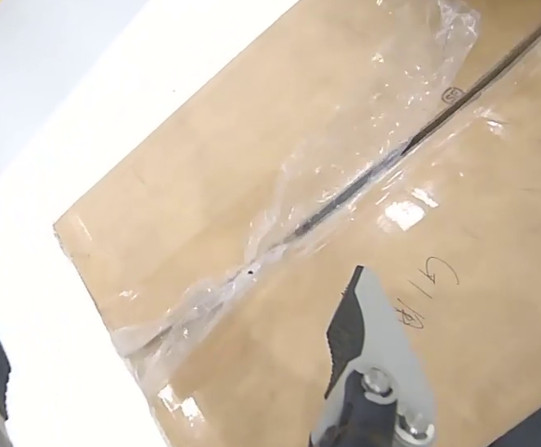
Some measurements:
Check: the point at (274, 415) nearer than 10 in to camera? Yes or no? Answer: Yes.
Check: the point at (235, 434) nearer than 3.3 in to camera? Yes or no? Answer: No.
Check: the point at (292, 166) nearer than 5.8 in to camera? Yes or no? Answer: No.
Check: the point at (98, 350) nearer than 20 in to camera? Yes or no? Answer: Yes.
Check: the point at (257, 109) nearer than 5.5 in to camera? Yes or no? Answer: No.
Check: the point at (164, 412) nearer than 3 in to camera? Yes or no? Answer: No.
